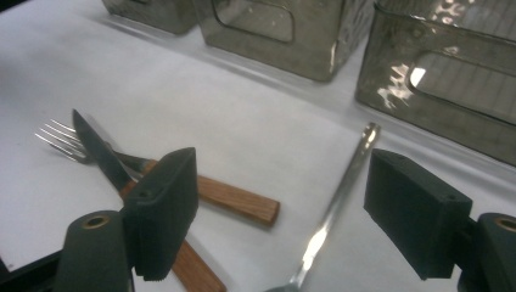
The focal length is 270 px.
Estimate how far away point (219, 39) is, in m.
0.270
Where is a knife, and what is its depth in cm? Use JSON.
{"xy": [97, 149], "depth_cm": 20.6}
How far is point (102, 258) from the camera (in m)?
0.051
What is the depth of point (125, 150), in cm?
21.4
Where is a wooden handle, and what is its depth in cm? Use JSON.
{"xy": [257, 207], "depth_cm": 16.2}
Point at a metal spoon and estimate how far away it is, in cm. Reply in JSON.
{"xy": [371, 130], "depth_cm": 19.9}
